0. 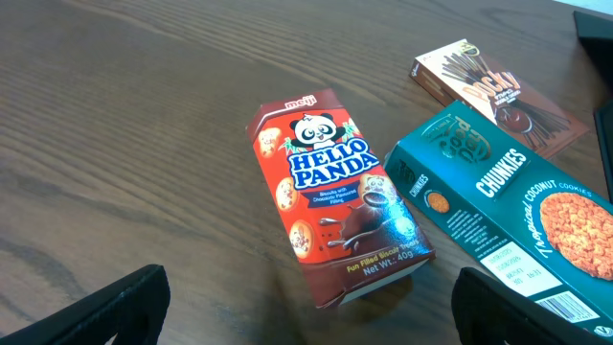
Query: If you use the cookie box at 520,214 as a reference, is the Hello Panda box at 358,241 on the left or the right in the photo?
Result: left
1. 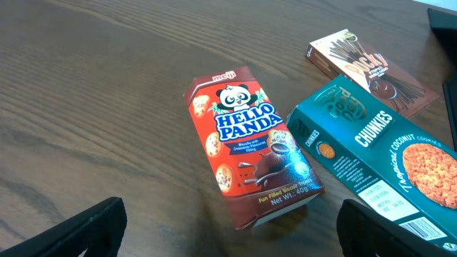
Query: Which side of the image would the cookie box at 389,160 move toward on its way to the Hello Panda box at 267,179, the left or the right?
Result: left
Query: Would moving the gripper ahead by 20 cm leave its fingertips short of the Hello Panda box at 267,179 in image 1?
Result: no
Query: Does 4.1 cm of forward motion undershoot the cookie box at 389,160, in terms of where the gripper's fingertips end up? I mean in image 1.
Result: yes
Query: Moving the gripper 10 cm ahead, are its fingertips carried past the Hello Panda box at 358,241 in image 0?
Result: yes
